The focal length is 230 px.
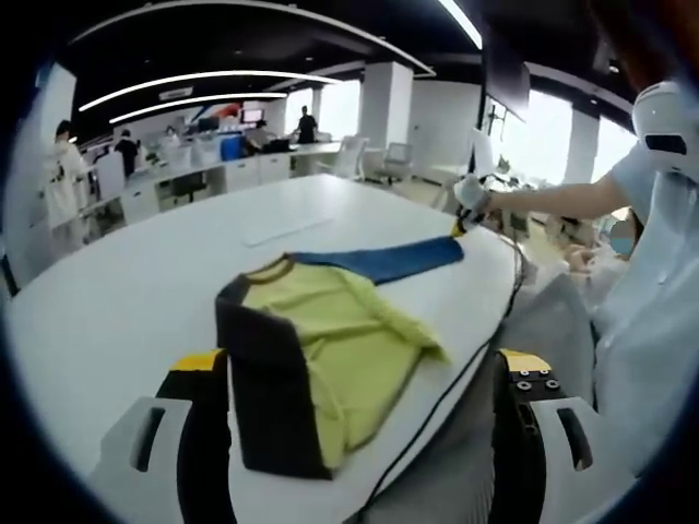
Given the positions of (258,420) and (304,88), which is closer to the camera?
(258,420)

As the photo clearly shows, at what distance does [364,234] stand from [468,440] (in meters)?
0.580

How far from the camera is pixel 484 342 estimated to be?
0.348m

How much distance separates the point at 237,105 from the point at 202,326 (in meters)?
7.743

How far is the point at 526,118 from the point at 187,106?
26.263 feet

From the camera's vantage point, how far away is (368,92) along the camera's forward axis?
383.7cm

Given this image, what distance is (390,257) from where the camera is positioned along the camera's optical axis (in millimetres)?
575

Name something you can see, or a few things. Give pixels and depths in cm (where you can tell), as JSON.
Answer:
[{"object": "shirt", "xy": [329, 349], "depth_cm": 32.4}, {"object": "white table", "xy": [120, 295]}]

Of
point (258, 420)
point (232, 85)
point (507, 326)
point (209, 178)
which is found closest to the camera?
point (258, 420)

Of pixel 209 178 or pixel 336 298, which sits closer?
pixel 336 298

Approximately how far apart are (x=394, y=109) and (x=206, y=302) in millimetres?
4651

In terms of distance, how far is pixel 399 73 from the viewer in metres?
3.441

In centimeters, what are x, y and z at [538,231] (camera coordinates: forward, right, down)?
(303.9, 306.2, -39.8)

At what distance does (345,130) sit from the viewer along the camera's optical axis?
17.471 ft

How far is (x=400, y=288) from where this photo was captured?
0.472m

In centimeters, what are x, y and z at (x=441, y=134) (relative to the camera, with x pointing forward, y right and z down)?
(435.7, 182.6, -264.6)

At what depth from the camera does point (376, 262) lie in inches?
21.47

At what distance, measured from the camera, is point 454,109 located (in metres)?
3.934
